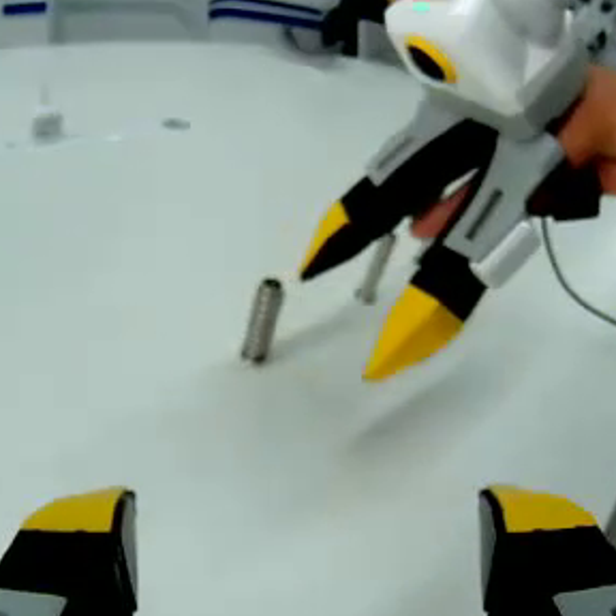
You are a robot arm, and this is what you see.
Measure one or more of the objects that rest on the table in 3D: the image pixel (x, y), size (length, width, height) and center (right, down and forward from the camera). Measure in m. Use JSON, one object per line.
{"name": "metal spring", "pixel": [266, 309], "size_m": [0.015, 0.006, 0.057], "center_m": [-0.026, 0.012, 0.251]}

